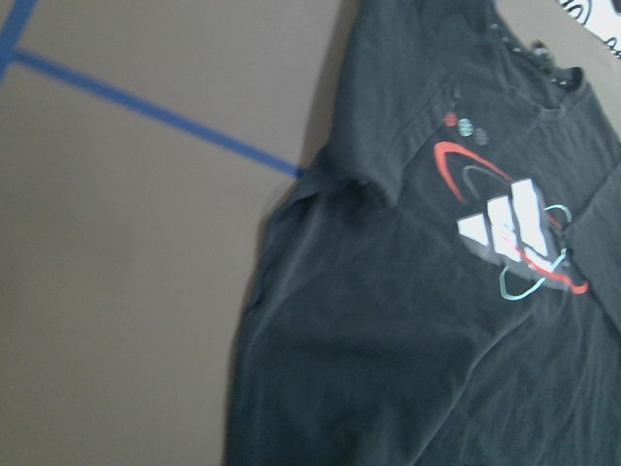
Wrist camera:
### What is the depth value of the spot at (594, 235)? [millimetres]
roughly 535 millimetres

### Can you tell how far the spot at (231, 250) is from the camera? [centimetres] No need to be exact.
roughly 30 centimetres

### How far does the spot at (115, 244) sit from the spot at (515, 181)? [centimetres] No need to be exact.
roughly 40 centimetres

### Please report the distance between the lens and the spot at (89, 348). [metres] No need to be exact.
roughly 0.25 metres

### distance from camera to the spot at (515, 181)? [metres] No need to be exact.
roughly 0.48 metres

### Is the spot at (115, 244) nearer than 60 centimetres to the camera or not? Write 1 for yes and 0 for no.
1

